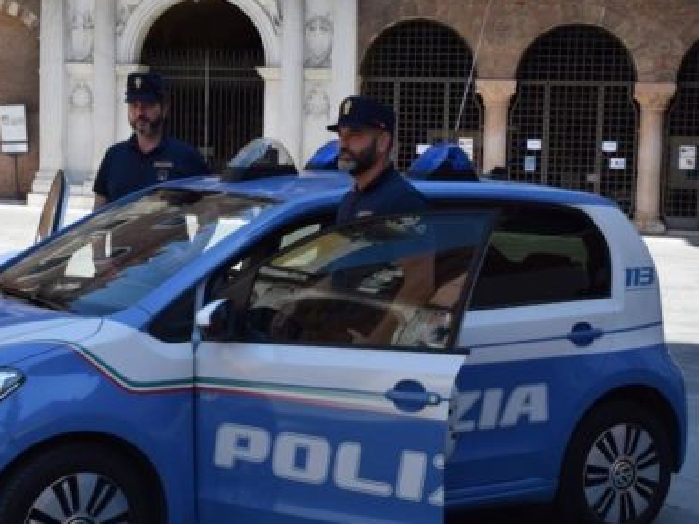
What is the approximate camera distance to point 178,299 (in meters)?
4.97

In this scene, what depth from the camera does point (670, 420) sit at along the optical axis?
6.27m

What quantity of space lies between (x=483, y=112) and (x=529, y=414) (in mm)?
21754

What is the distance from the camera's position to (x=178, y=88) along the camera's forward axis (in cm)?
2798

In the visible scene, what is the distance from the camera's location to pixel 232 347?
16.0ft

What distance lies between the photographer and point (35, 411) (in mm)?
4571

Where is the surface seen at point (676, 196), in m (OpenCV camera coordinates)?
(6.42, -1.28, 26.57)

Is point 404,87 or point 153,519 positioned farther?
point 404,87

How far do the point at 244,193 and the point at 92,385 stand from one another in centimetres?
137

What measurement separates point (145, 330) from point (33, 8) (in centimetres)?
2447

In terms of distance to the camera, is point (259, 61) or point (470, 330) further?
point (259, 61)

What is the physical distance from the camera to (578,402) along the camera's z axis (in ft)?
19.3

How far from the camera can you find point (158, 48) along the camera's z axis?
2869 cm

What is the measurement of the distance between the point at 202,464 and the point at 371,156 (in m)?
1.43

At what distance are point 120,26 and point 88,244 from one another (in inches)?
860

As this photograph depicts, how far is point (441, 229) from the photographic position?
16.5ft

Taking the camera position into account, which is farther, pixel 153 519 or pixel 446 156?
pixel 446 156

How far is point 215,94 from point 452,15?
17.1ft

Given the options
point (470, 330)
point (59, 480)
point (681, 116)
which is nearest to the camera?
point (59, 480)

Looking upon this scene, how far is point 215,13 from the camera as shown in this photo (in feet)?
98.3

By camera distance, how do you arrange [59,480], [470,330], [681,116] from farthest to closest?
[681,116]
[470,330]
[59,480]

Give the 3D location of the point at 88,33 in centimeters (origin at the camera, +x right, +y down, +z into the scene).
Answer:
(-533, -468, 2703)

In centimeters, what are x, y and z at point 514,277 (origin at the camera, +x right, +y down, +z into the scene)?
(72, 7, 583)
